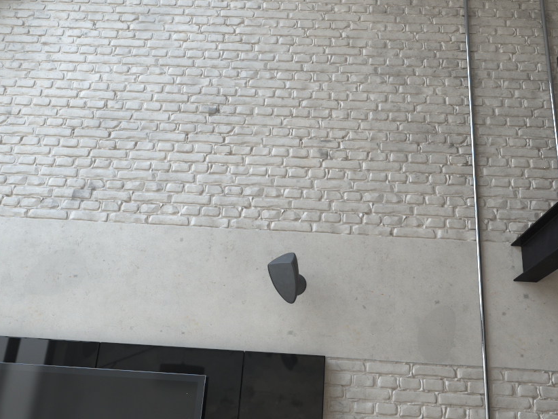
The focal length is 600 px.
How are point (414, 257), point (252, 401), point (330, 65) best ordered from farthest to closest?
point (330, 65)
point (414, 257)
point (252, 401)

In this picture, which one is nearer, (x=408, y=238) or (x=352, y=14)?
(x=408, y=238)

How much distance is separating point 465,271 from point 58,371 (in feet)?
8.32

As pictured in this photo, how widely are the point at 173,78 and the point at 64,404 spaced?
2299 millimetres

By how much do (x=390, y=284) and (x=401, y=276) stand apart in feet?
0.28

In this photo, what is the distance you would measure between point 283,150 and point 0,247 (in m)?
1.98

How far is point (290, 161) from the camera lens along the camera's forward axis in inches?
162

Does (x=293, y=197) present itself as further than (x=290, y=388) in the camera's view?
Yes

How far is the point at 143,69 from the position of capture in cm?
443

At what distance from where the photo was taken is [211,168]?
4.14 m

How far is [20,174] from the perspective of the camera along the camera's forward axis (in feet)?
13.8

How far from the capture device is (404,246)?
388 centimetres

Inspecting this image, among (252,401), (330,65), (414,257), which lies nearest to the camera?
(252,401)

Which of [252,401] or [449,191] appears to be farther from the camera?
[449,191]

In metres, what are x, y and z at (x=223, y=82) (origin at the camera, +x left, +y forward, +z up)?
(0.40, 4.36, 0.93)

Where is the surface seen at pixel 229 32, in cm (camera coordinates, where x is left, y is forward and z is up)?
(37, 451, 134)

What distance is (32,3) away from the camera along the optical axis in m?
4.69

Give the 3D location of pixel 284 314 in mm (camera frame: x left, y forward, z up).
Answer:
(-33, 3772, -654)

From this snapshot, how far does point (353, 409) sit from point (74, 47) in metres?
3.26

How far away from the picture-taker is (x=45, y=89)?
4.42m

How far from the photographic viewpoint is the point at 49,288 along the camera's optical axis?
3906mm

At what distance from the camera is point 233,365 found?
11.8 feet

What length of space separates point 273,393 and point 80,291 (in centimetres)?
140
